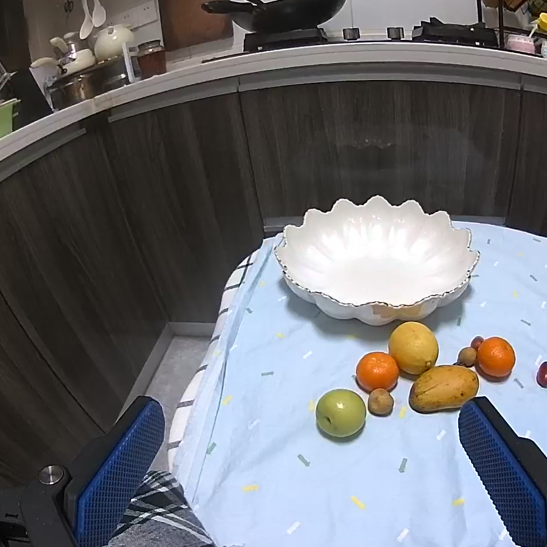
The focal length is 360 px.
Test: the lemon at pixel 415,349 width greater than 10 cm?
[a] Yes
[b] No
b
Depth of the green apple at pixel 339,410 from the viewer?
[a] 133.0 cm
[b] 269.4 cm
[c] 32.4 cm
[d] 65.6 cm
c
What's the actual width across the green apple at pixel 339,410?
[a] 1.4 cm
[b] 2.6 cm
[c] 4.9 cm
c
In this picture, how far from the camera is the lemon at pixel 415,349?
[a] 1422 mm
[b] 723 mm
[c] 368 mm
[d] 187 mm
c
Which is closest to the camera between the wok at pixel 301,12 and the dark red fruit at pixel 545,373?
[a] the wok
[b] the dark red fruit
b
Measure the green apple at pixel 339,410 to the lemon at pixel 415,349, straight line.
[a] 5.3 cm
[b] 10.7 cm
b
